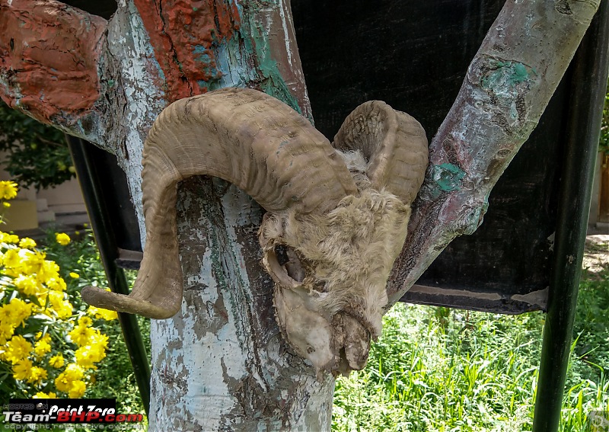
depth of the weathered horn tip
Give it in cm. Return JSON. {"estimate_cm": 90.8}
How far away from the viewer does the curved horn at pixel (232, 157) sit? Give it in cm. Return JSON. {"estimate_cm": 91.0}
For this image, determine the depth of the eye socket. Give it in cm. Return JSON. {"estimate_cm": 97.3}
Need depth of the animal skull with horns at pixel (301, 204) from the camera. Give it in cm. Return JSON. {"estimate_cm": 90.7}
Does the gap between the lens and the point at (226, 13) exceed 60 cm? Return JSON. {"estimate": true}
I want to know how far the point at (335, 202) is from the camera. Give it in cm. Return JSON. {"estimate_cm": 91.2}
